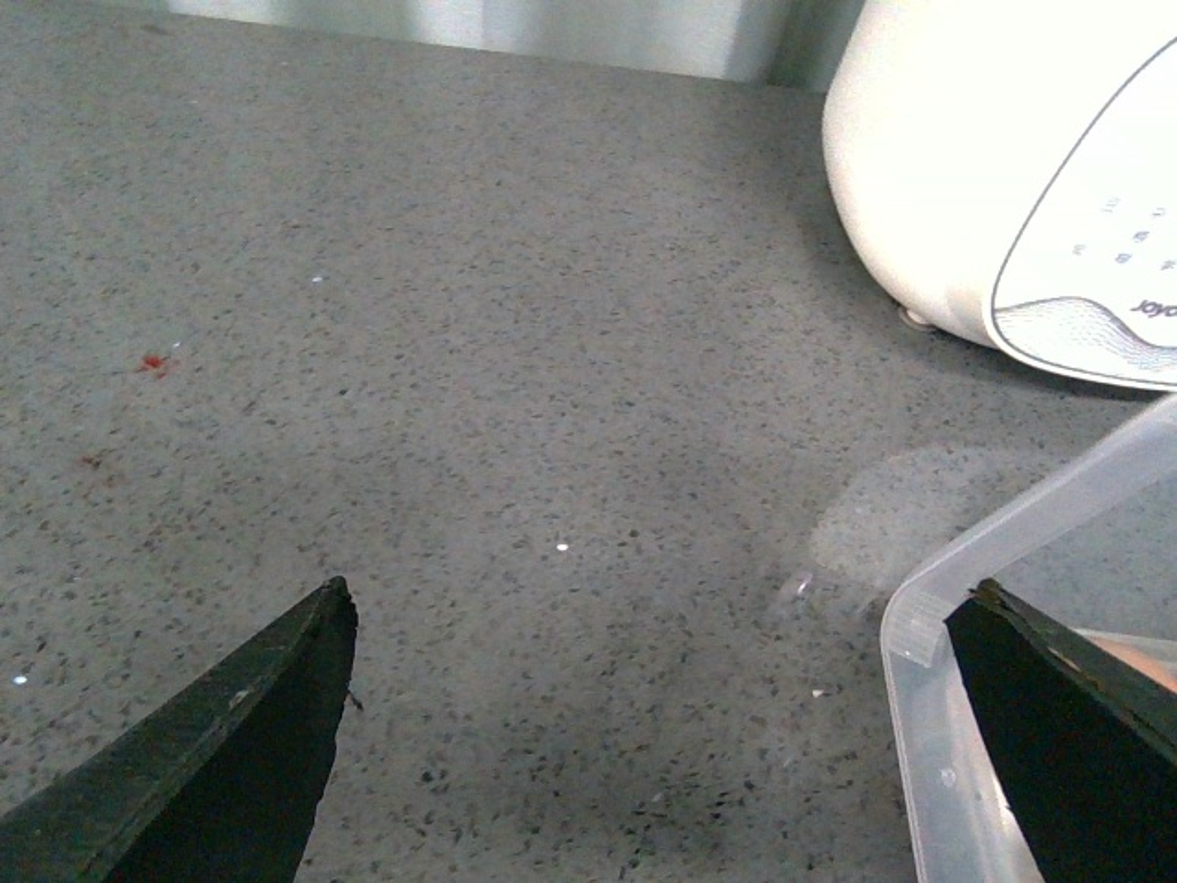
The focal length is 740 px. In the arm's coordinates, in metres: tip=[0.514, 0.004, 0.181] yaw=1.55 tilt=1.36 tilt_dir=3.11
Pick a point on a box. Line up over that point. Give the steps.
Box: pixel (1085, 547)
Where the gripper would land: (592, 868)
Gap right in the picture ≈ 0.170 m
Gap up in the picture ≈ 0.105 m
Picture right, in the arm's axes = (cos(yaw), sin(yaw)) = (cos(1.55), sin(1.55)) = (0.021, 1.000)
Picture up, in the arm's axes = (-sin(yaw), cos(yaw)) = (-1.000, 0.021)
Move = gap right * picture right + gap up * picture up = 0.170 * (0.021, 1.000) + 0.105 * (-1.000, 0.021) = (-0.101, 0.172) m
Target = tip + move = (0.514, 0.004) + (-0.101, 0.172) = (0.413, 0.176) m
Length of the move = sqrt((-0.101)^2 + 0.172^2) = 0.199 m
Lined up already (within 0.02 m)? 0.199 >= 0.02, so no
